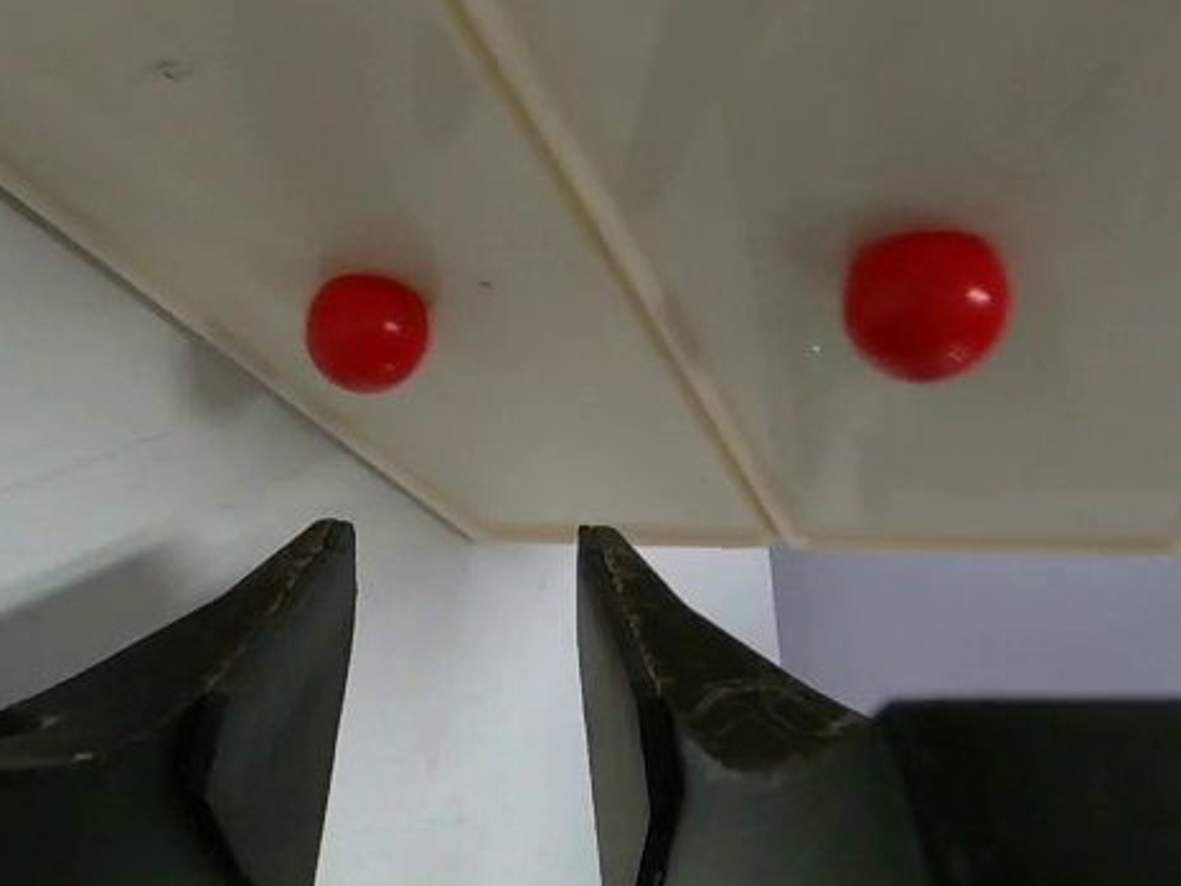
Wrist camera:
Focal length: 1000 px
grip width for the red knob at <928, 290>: 18 mm
